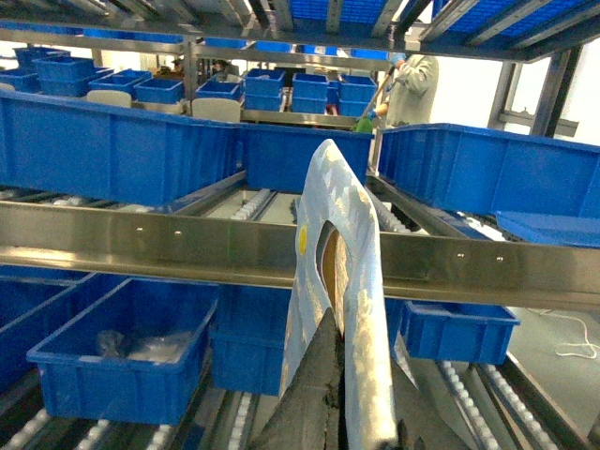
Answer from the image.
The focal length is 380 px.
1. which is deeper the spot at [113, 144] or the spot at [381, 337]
the spot at [113, 144]
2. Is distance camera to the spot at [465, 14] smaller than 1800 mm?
yes
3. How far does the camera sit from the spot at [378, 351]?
about 74 mm
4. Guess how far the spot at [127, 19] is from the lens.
about 1172 mm
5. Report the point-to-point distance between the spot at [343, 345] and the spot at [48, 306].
about 1216 mm
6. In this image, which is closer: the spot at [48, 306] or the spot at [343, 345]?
the spot at [343, 345]
